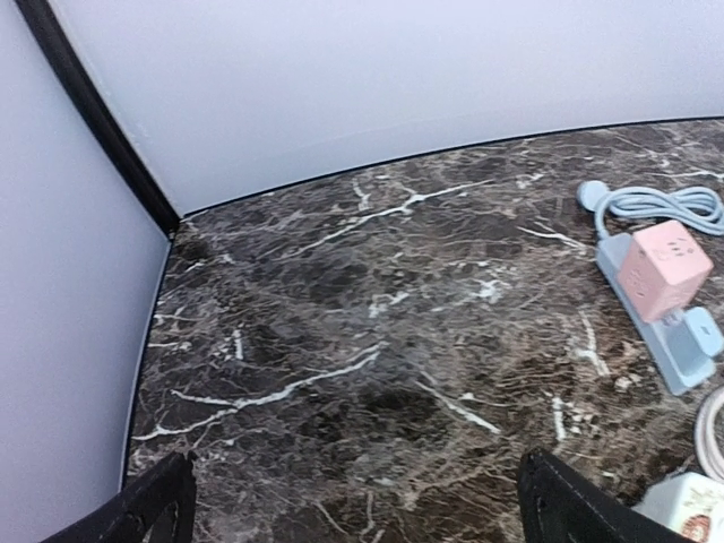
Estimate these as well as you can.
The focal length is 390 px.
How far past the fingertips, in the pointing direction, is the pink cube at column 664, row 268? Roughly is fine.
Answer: 0.16 m.
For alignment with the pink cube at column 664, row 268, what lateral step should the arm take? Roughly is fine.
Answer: 0.25 m to the right.
